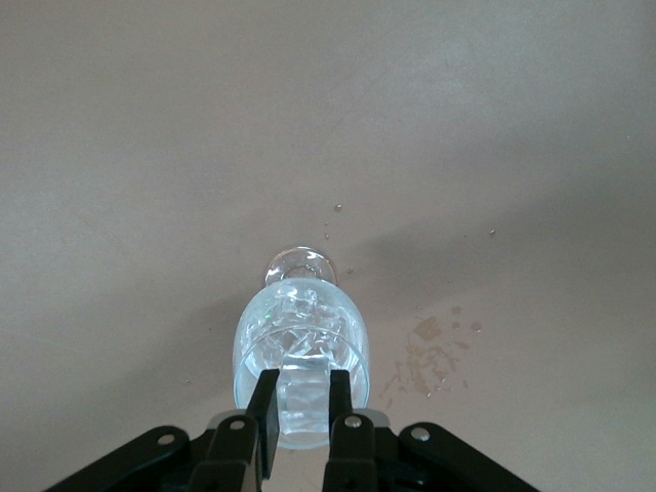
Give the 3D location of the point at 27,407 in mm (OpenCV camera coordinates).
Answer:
(-291, 154, 378)

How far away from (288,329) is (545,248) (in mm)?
305

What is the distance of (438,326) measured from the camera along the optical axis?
1.290 ft

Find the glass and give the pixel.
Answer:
(298,339)

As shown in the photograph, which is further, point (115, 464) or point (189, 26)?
point (189, 26)

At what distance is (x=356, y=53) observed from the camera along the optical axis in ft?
1.14

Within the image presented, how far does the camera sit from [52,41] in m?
0.33

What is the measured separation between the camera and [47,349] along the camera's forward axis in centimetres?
37.0

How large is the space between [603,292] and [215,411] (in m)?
0.41

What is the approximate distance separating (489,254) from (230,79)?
289mm

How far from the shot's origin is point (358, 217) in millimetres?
370

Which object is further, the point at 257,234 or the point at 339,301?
the point at 257,234

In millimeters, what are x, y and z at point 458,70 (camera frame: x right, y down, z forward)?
(116, -160, 355)

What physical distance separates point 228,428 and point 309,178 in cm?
27.3

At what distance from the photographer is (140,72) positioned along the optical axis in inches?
13.28

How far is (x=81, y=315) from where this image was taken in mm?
367

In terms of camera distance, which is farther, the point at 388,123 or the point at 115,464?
the point at 388,123

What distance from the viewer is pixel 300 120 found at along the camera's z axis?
1.158 ft
